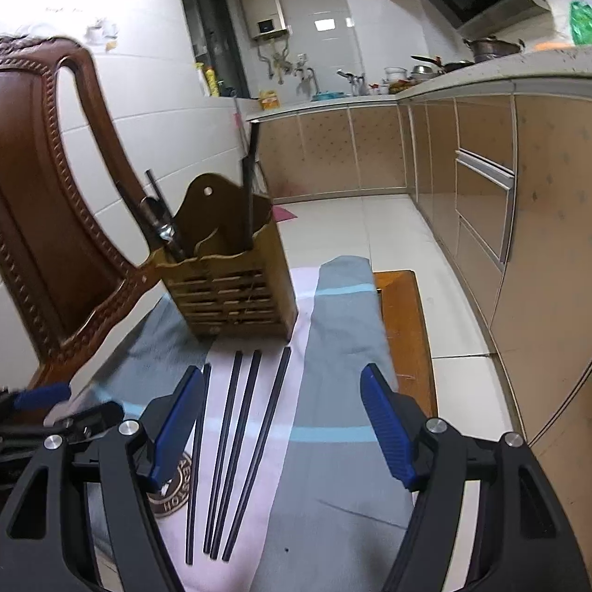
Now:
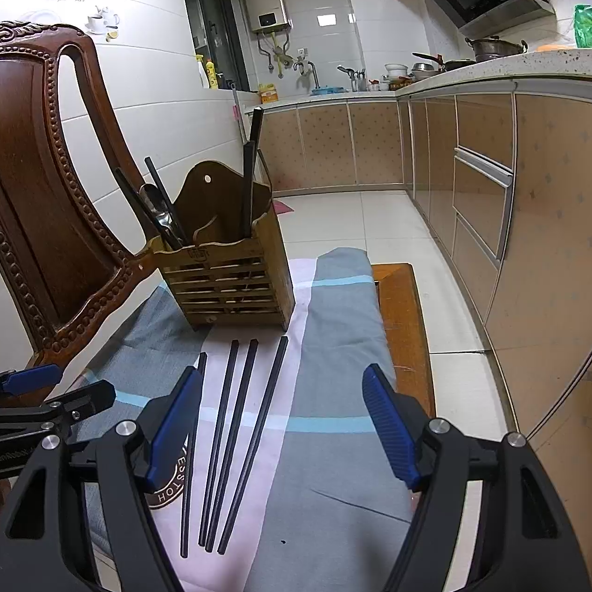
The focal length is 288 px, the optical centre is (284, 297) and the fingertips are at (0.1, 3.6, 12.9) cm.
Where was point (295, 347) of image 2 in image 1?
[298, 357]
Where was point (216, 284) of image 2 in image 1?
[219, 296]
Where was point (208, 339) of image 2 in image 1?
[212, 349]
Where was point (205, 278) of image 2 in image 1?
[208, 291]
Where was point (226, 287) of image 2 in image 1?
[229, 299]
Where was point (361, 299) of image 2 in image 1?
[363, 308]
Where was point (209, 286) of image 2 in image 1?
[212, 298]
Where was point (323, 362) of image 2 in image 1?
[326, 371]
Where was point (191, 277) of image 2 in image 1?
[194, 289]
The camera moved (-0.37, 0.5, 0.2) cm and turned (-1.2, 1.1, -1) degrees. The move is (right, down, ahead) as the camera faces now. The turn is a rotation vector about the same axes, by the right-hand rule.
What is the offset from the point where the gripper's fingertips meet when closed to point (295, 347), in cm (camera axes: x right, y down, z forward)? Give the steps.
Same point in image 1: (298, 357)
Lens distortion: small
Corrected for the turn = (298, 357) rotated by (1.2, -1.1, 1) degrees = (291, 351)
Shift in x = 291 - 295 = -4 px, too small to triangulate
Estimated depth ≈ 31.2 cm
Right of the camera = (x - centre x) · depth / focal length = (295 - 284) · 31.2 / 288 = 1.2 cm
Down from the camera = (y - centre y) · depth / focal length = (347 - 297) · 31.2 / 288 = 5.4 cm
From the fingertips = (right, down, depth) - fingertips = (1.2, 5.4, 31.2) - (0.1, 3.6, 12.9) = (1.1, 1.8, 18.3) cm
If I closed now, would that point be between the fingertips? no
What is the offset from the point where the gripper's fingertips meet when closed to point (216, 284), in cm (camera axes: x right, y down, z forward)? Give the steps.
Same point in image 1: (219, 296)
Lens distortion: small
Corrected for the turn = (219, 296) rotated by (1.2, -1.1, 1) degrees = (213, 289)
Shift in y = 289 - 284 = 5 px, too small to triangulate
Estimated depth ≈ 31.6 cm
Right of the camera = (x - centre x) · depth / focal length = (216 - 284) · 31.6 / 288 = -7.5 cm
Down from the camera = (y - centre y) · depth / focal length = (284 - 297) · 31.6 / 288 = -1.4 cm
From the fingertips = (right, down, depth) - fingertips = (-7.5, -1.4, 31.6) - (0.1, 3.6, 12.9) = (-7.6, -5.0, 18.7) cm
If I closed now, would that point be between the fingertips? no
